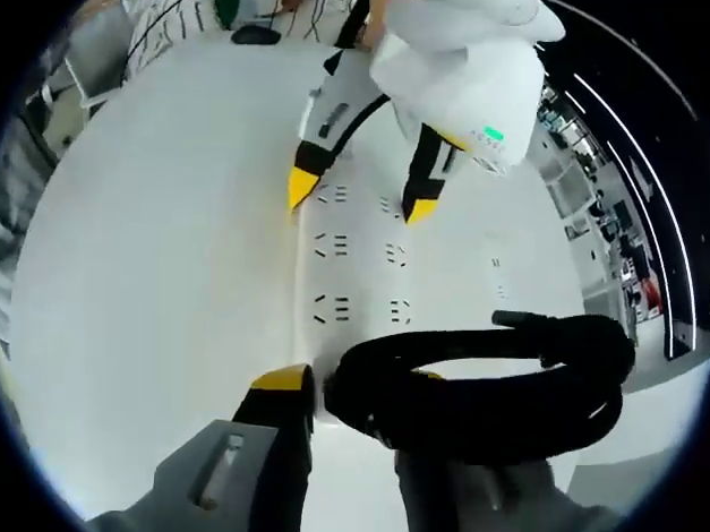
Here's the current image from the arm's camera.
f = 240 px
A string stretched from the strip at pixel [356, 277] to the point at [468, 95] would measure 13.6 cm.
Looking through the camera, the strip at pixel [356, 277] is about 17.0 cm away.
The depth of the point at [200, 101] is 19.8 cm.
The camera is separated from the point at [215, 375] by 13.3 cm.
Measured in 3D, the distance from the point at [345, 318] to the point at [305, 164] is 10.9 cm.
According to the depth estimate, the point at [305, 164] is 15.3 cm from the camera.
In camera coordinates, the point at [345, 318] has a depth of 15.8 cm.
